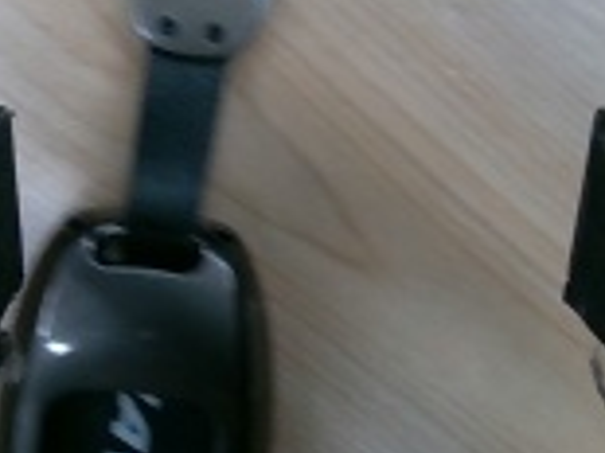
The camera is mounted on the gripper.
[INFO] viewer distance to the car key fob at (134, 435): 120 millimetres.
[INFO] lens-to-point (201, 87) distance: 120 millimetres.
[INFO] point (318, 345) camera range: 141 millimetres.
